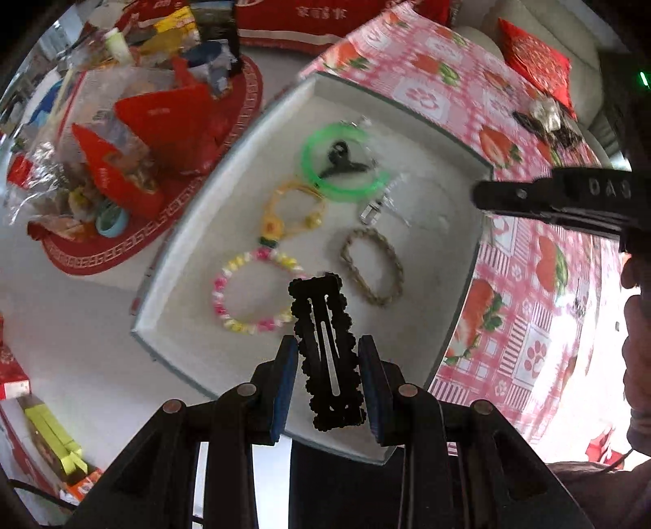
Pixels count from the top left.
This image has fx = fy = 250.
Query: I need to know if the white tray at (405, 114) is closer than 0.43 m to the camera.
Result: Yes
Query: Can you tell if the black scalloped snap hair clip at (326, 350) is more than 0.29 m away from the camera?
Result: No
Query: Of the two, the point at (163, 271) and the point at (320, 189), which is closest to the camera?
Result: The point at (163, 271)
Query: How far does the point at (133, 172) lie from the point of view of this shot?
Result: 0.295 m
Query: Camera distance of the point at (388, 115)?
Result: 0.213 m
